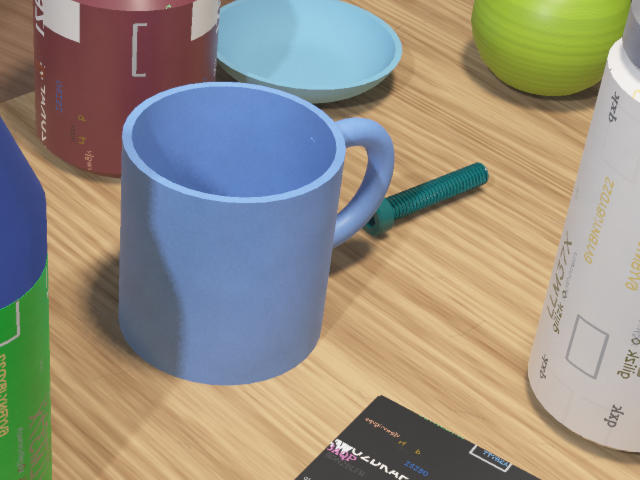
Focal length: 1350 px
For this photo, is the mug near x=235, y=255 or the bolt near x=425, y=196 closer to the camera? Answer in a sentence.
That's the mug.
Can you measure the bowl near x=306, y=47 to the bolt near x=425, y=196 in m? Tell me briefly.
Roughly 0.136 m.
Could you check which is nearer to the camera, the spot at x=14, y=371 or the bowl near x=306, y=47? Answer in a sentence.
The spot at x=14, y=371 sits closer.
Camera-to-spot at x=246, y=81 range in m? Tell me briefly.
Somewhere near 0.586 m.
the depth at the spot at x=443, y=5 in m? Answer in a sentence.
It's 0.701 m away.
How far does the spot at x=164, y=377 lie from the point of view of this shot in m? Tell me briefly.
Roughly 0.454 m from the viewpoint.
